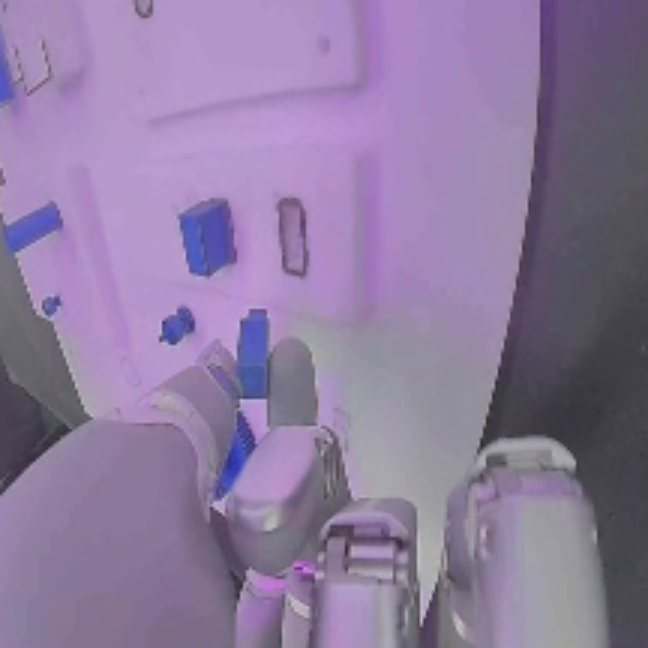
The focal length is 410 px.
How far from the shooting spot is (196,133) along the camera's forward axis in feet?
0.55

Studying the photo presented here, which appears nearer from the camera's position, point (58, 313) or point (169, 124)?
point (169, 124)

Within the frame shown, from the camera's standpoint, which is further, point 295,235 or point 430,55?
point 295,235

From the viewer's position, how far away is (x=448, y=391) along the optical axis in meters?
0.15

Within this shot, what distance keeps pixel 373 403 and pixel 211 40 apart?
0.425ft

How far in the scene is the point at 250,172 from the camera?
0.15m

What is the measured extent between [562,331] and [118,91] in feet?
0.67

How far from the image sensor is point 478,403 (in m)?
0.14

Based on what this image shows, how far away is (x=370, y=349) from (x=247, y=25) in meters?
0.10

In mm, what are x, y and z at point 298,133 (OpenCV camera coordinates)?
(-7, -55, 145)

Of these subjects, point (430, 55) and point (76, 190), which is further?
point (76, 190)

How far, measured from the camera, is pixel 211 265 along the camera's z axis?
165mm

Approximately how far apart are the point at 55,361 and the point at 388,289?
439 millimetres

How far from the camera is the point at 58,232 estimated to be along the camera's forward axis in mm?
246

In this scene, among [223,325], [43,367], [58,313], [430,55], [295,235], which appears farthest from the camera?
[43,367]

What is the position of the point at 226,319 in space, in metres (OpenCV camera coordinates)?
(-0.050, -0.003, 0.207)

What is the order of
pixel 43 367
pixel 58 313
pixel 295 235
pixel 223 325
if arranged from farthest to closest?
pixel 43 367 > pixel 58 313 > pixel 223 325 > pixel 295 235

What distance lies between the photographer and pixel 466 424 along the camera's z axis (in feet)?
0.49

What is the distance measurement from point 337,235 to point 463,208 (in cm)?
4.3

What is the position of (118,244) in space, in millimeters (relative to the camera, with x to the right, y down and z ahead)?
(-123, -45, 232)

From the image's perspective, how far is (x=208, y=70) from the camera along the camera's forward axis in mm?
145

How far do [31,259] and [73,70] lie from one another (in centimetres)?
17.3

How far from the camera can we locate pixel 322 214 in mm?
146
